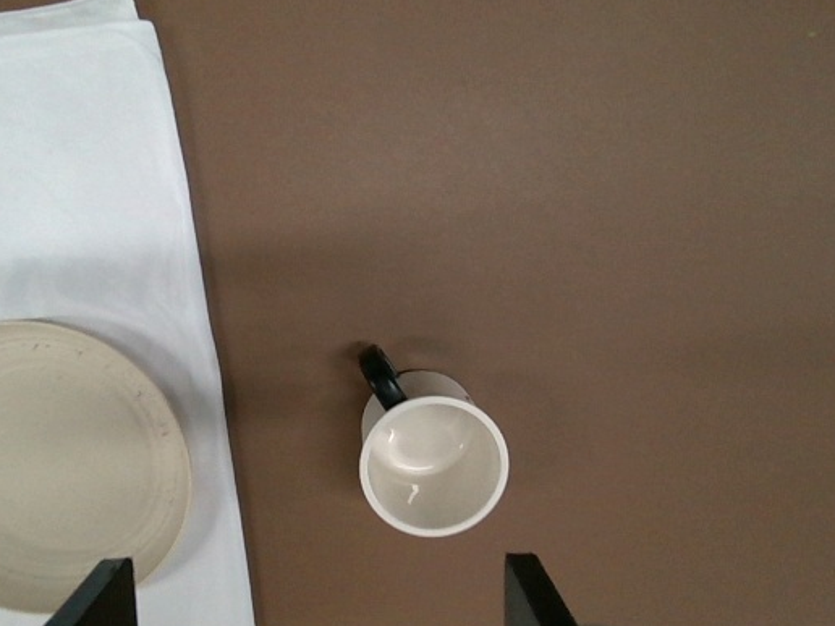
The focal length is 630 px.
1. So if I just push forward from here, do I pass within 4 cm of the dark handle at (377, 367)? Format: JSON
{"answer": true}
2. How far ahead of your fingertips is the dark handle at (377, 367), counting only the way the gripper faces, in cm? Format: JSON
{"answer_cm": 25.7}
